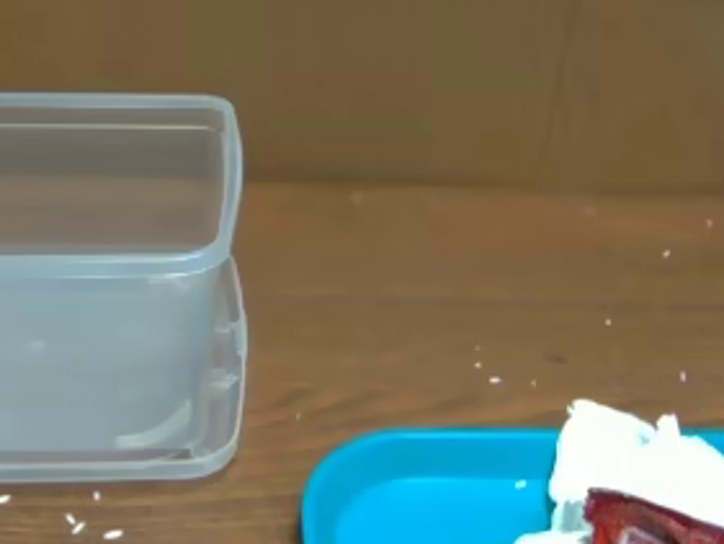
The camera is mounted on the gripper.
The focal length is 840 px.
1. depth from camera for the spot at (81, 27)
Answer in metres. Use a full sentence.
The camera is separated from the spot at (81, 27) by 0.548 m.
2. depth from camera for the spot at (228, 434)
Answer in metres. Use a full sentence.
The camera is separated from the spot at (228, 434) by 0.365 m.
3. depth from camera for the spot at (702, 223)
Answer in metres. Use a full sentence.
The camera is separated from the spot at (702, 223) by 0.606 m.
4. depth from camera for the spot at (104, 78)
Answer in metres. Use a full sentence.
The camera is separated from the spot at (104, 78) by 0.566 m.
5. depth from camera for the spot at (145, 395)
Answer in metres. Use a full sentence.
The camera is separated from the spot at (145, 395) by 0.335 m.
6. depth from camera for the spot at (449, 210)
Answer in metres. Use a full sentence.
The camera is separated from the spot at (449, 210) by 0.599 m.
